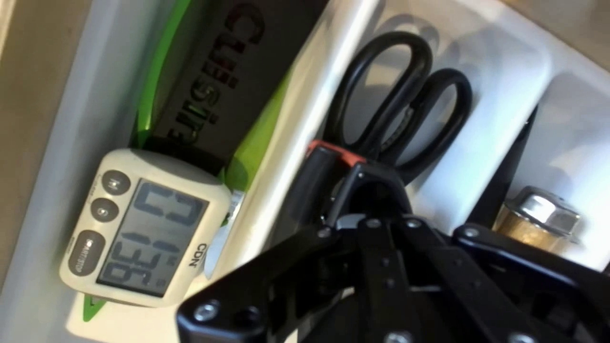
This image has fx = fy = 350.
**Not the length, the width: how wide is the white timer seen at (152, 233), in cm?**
Around 6.2 centimetres, I'd say.

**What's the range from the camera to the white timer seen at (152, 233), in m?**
I'd estimate 0.175 metres.

